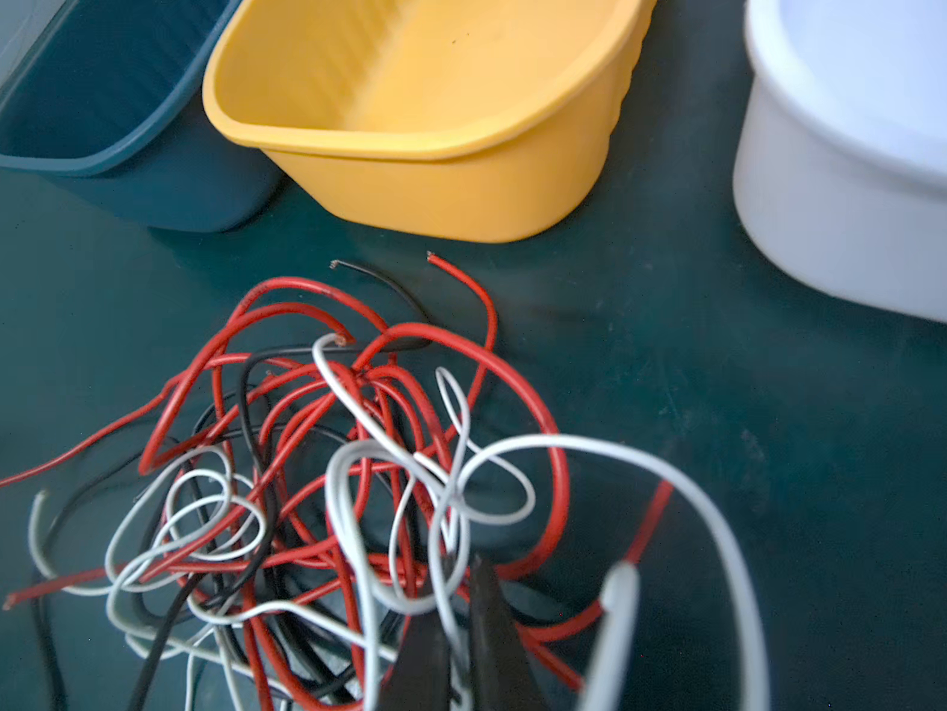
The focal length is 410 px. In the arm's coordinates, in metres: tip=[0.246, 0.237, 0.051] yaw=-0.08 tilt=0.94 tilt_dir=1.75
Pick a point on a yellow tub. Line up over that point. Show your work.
Yellow tub: pixel (435, 114)
Where the gripper would land: (497, 570)
Offset right in the picture ~ -0.022 m
Offset up in the picture ~ 0.194 m
Picture right, in the arm's axes = (cos(yaw), sin(yaw)) = (cos(-0.08), sin(-0.08)) = (0.997, -0.080)
Picture up, in the arm's axes = (-sin(yaw), cos(yaw)) = (0.080, 0.997)
Move = offset right * picture right + offset up * picture up = -0.022 * (0.997, -0.080) + 0.194 * (0.080, 0.997) = (-0.006, 0.195) m
Target = tip + move = (0.246, 0.237) + (-0.006, 0.195) = (0.240, 0.432) m
Distance to move = sqrt((-0.006)**2 + 0.195**2) = 0.195 m
Lined up before the move (within 0.02 m)? 0.195 >= 0.02, so no
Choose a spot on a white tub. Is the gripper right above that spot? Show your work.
White tub: pixel (876, 167)
Where the gripper would land: (497, 570)
Offset right in the picture ~ 0.091 m
Offset up in the picture ~ 0.066 m
Picture right, in the arm's axes = (cos(yaw), sin(yaw)) = (cos(-0.08), sin(-0.08)) = (0.997, -0.080)
Picture up, in the arm's axes = (-sin(yaw), cos(yaw)) = (0.080, 0.997)
Move = offset right * picture right + offset up * picture up = 0.091 * (0.997, -0.080) + 0.066 * (0.080, 0.997) = (0.096, 0.059) m
Target = tip + move = (0.246, 0.237) + (0.096, 0.059) = (0.342, 0.296) m
Distance to move = sqrt(0.096**2 + 0.059**2) = 0.113 m
Lined up (within 0.02 m)? 0.113 >= 0.02, so no
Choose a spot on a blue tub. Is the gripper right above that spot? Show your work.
Blue tub: pixel (98, 122)
Where the gripper would land: (497, 570)
Offset right in the picture ~ -0.242 m
Offset up in the picture ~ 0.240 m
Picture right, in the arm's axes = (cos(yaw), sin(yaw)) = (cos(-0.08), sin(-0.08)) = (0.997, -0.080)
Picture up, in the arm's axes = (-sin(yaw), cos(yaw)) = (0.080, 0.997)
Move = offset right * picture right + offset up * picture up = -0.242 * (0.997, -0.080) + 0.240 * (0.080, 0.997) = (-0.222, 0.259) m
Target = tip + move = (0.246, 0.237) + (-0.222, 0.259) = (0.024, 0.496) m
Distance to move = sqrt((-0.222)**2 + 0.259**2) = 0.341 m
Lined up (within 0.02 m)? 0.341 >= 0.02, so no
